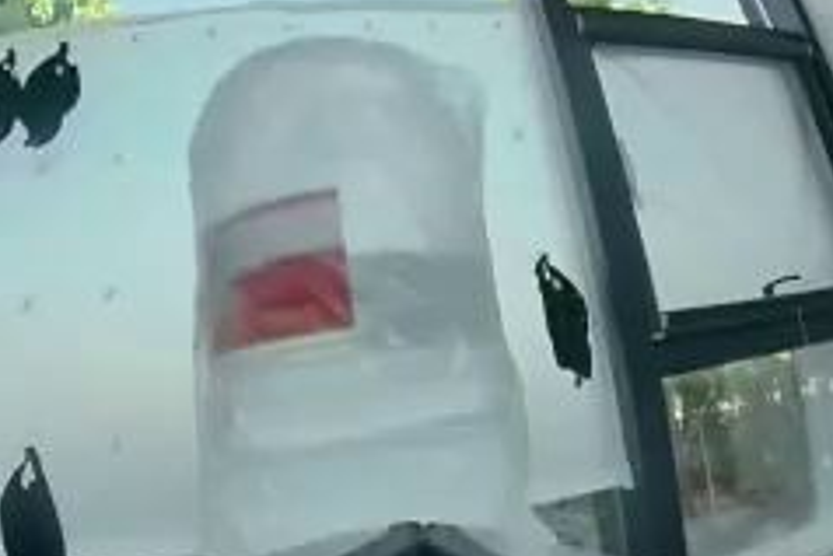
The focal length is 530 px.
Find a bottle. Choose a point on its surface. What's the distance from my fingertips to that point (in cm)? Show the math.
Where the fingertips would meet: pixel (392, 519), depth ≈ 10.7 cm
Bottle: pixel (337, 319), depth ≈ 33.8 cm
Ahead = object depth - fingertip depth = 33.8 - 10.7 = 23.1 cm
Right of the fingertips ≈ -5.0 cm
Down from the fingertips ≈ -2.1 cm
Straight-line distance = √(ahead² + right² + down²) = √(23.1² + (-5.0)² + (-2.1)²) = 23.7 cm
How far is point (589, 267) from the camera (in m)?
1.150
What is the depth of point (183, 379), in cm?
99.8
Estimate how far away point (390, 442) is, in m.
0.319
